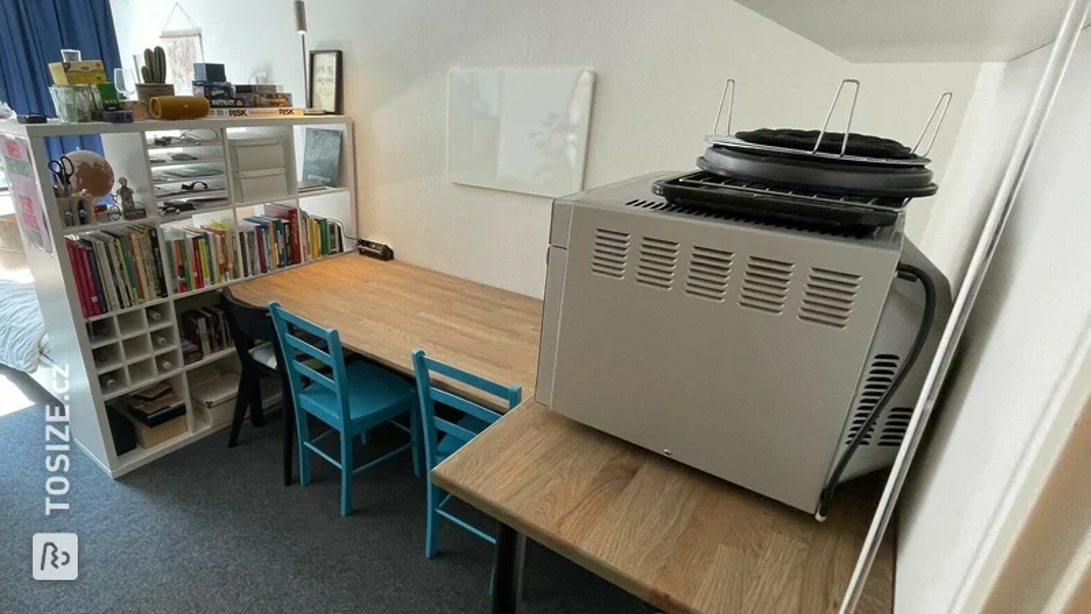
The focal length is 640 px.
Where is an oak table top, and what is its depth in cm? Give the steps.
Pixel: (413, 317)
Edge pixels: (236, 284), (536, 347)
Size in the image = sqrt((536 - 236)^2 + (347 - 284)^2) = 307 px
Physical size: about 111.3 cm
Depth = focal length * physical size / size in the image = 640 * 111.3 / 307 = 232.0 cm
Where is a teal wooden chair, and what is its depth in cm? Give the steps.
Pixel: (340, 397)
Edge pixels: (274, 302), (416, 474)
Size in the image = sqrt((416 - 274)^2 + (474 - 302)^2) = 223 px
Physical size: about 76.2 cm
Depth = focal length * physical size / size in the image = 640 * 76.2 / 223 = 218.7 cm
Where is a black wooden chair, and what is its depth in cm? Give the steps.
Pixel: (255, 369)
Edge pixels: (229, 289), (284, 485)
Size in the image = sqrt((284 - 229)^2 + (485 - 289)^2) = 204 px
Physical size: about 77.6 cm
Depth = focal length * physical size / size in the image = 640 * 77.6 / 204 = 243.5 cm
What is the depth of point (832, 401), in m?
0.968
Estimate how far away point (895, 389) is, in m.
0.968
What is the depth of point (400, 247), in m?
2.840
